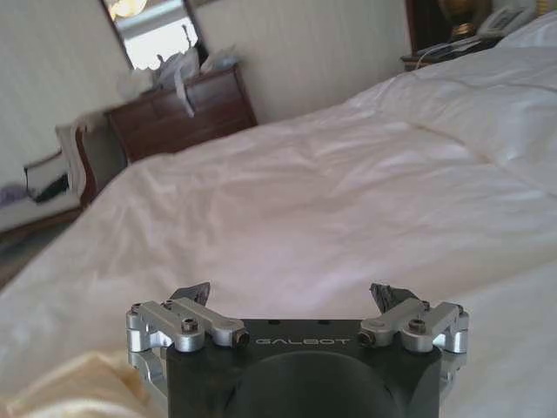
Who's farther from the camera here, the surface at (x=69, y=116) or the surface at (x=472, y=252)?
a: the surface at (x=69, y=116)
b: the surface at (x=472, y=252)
a
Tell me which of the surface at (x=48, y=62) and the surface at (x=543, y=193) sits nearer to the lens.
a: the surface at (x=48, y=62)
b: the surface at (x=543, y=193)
b
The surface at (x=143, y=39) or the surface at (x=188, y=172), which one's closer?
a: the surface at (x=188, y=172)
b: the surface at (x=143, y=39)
a
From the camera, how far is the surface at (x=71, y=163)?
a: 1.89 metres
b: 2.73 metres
b
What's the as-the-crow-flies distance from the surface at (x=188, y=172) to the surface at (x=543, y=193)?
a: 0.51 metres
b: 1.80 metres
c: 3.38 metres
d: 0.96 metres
d
